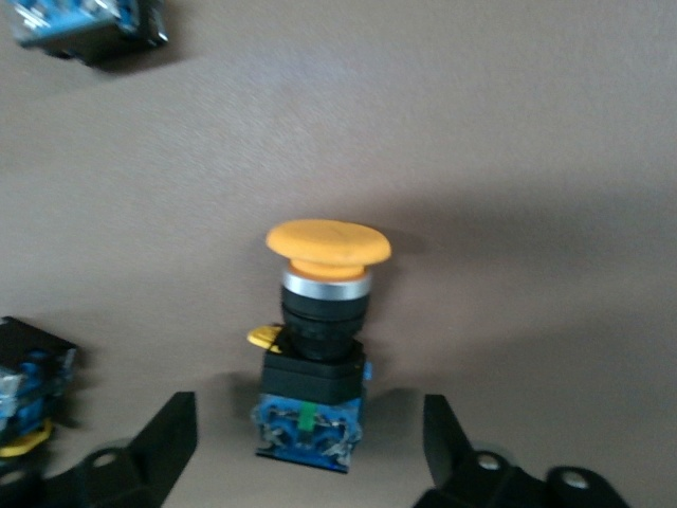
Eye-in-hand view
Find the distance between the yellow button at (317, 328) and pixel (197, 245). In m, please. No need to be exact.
About 0.06 m.
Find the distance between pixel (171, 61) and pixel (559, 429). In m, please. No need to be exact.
About 0.20 m.
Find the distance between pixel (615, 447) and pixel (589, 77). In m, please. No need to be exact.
About 0.13 m.
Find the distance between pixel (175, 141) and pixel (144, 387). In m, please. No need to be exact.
About 0.10 m.
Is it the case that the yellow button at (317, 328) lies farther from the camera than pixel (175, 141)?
No
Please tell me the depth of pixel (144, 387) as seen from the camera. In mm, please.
Somewhere near 171 mm.
